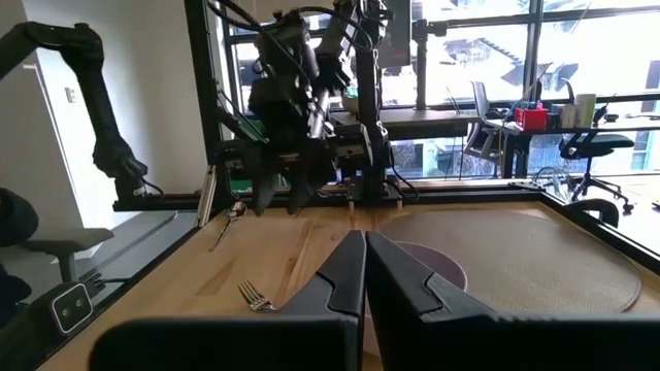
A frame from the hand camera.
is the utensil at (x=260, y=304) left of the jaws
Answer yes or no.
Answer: Yes.
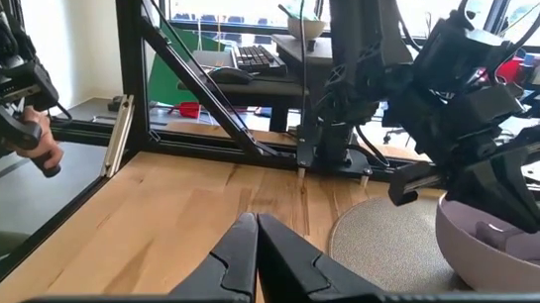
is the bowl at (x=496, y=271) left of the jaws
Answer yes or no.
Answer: No.
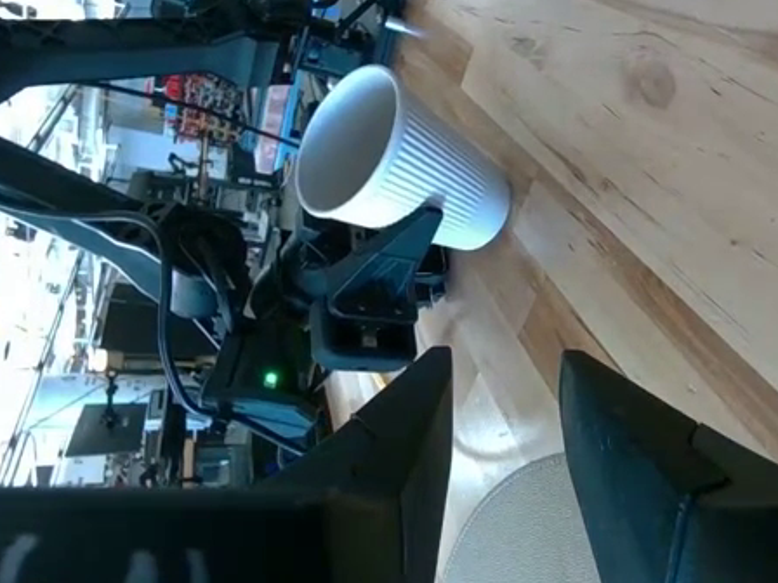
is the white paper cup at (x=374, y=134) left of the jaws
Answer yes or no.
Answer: Yes.
